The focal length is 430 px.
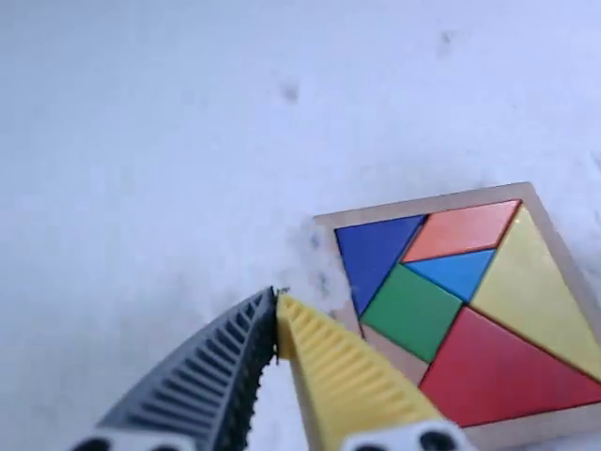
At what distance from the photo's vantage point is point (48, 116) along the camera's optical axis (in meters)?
0.24

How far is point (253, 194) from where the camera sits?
223 millimetres

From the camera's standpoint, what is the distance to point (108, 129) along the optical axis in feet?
0.78

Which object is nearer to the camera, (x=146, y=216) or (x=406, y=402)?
(x=406, y=402)

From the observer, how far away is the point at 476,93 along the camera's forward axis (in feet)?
0.82

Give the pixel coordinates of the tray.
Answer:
(324, 228)

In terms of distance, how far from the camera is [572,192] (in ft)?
0.73

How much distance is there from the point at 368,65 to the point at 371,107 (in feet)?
0.10

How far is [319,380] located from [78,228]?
0.548 feet

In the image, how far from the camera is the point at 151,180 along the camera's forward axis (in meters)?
0.23

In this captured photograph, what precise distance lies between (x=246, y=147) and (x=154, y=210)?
0.06m

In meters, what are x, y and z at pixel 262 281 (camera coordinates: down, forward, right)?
(0.029, 0.204, -0.013)

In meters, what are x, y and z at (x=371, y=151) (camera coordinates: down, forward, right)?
(-0.037, 0.233, 0.044)

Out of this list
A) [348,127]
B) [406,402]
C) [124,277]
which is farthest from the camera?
[348,127]

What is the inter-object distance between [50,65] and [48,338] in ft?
0.56

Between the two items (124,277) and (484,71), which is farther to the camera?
(484,71)

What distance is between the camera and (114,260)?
21.0 cm

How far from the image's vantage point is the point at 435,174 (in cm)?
22.7
